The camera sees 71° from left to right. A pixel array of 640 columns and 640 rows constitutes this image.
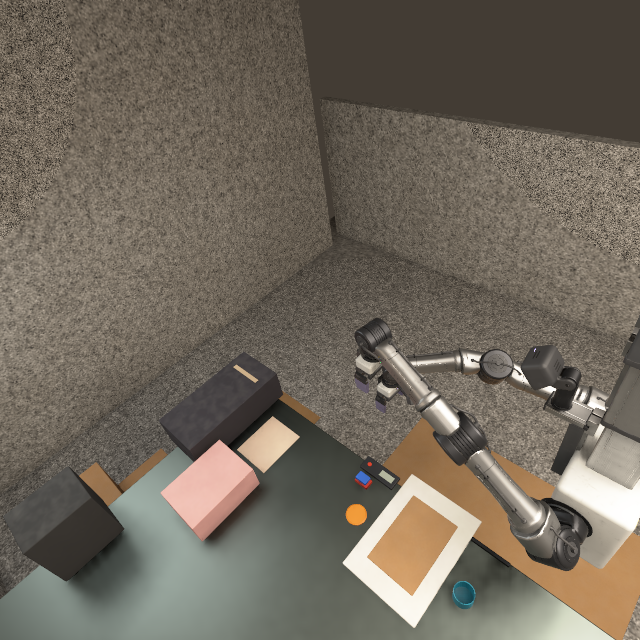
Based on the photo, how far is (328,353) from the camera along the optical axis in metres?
3.42

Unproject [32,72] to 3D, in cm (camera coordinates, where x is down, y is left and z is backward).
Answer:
(-119.7, 139.0, -218.3)

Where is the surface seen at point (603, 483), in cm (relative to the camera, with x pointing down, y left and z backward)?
(40.6, -70.5, -112.2)

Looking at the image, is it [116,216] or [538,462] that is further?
[116,216]

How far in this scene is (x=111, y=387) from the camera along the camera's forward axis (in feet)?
10.55

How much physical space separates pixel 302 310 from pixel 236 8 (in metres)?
2.15

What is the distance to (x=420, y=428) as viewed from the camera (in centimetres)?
283.4

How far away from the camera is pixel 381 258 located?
165.16 inches

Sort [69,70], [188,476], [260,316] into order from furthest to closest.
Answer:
[260,316], [69,70], [188,476]

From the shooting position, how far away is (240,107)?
3100mm

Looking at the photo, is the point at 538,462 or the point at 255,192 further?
the point at 255,192

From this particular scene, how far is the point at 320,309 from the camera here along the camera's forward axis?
3.79 metres

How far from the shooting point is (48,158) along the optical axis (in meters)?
2.37

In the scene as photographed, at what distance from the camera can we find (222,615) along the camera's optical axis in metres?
1.53

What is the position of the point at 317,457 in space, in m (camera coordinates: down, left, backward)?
(0.582, 0.011, -1.913)

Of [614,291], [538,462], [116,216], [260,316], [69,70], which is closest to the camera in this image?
[69,70]

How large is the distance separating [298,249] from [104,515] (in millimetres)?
2855

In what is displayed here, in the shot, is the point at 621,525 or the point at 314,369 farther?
the point at 314,369

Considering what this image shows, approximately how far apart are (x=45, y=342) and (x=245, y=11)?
240.9cm

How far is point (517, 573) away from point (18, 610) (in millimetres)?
1763

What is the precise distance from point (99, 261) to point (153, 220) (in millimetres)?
429

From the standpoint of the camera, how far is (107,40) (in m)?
2.36

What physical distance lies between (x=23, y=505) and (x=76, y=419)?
160.5 centimetres
